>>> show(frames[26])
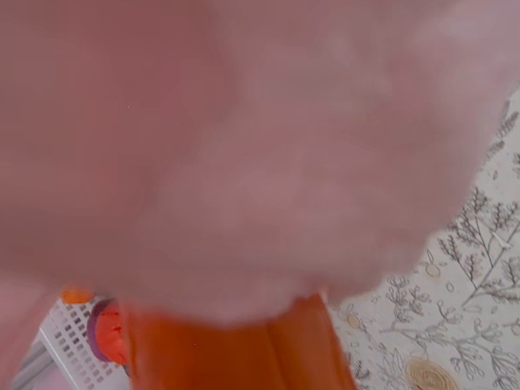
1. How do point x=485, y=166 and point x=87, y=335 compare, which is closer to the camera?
point x=485, y=166
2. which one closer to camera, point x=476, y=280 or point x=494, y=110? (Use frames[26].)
point x=494, y=110
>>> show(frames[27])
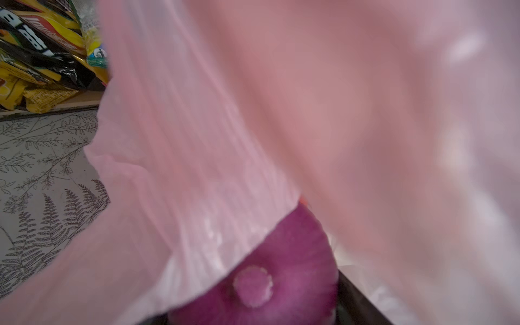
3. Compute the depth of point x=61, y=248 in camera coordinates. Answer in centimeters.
about 19.0 cm
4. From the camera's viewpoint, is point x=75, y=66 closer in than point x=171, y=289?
no
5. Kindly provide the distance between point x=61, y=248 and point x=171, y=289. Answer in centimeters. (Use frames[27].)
about 19.7 cm
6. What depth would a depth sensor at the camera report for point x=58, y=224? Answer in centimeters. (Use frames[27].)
about 19.6 cm
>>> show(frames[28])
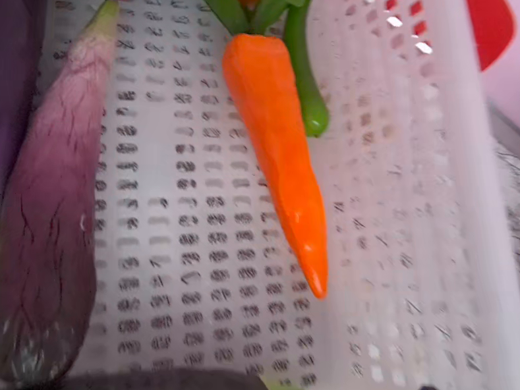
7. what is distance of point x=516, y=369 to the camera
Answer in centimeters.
about 17.9 cm
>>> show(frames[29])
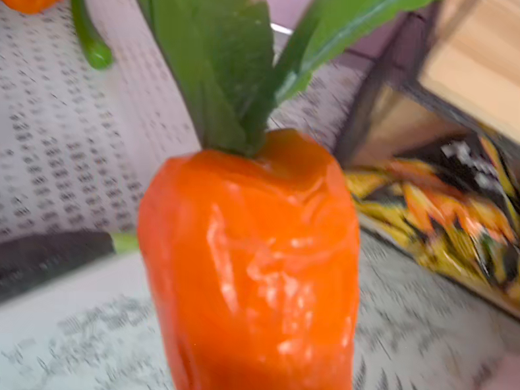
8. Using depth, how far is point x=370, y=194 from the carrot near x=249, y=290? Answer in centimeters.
about 26.3 cm
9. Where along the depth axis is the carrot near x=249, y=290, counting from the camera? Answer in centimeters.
about 7.0 cm
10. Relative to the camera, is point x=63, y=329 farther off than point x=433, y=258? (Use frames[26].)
yes
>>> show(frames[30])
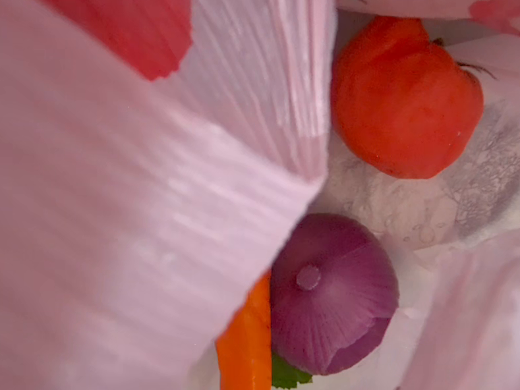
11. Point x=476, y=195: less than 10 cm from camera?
no
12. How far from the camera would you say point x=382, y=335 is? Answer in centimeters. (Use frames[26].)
about 34.2 cm
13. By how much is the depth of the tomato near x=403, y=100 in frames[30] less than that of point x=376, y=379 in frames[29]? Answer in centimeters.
15.4 cm
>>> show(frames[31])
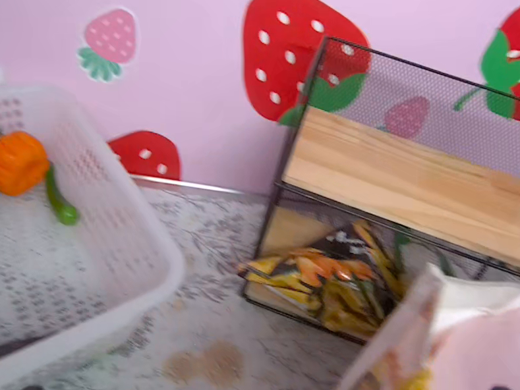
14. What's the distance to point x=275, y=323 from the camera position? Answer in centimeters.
about 50.0 cm
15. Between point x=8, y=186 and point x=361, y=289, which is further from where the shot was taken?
point x=8, y=186
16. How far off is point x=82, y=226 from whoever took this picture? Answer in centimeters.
about 51.5 cm
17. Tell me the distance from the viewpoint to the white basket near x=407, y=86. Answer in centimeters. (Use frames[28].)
about 21.8 cm
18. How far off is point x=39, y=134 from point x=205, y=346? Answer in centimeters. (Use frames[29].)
about 32.8 cm
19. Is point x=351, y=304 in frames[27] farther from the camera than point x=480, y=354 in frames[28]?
no
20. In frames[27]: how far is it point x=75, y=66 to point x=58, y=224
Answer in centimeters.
about 16.1 cm
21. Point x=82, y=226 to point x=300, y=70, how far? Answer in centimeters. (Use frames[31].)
about 32.1 cm
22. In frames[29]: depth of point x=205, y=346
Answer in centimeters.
about 7.4 cm
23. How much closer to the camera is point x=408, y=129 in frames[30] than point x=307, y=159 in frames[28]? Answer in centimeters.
3.7 cm
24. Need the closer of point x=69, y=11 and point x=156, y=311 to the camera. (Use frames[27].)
point x=156, y=311
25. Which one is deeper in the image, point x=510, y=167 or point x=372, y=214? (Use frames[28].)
point x=510, y=167
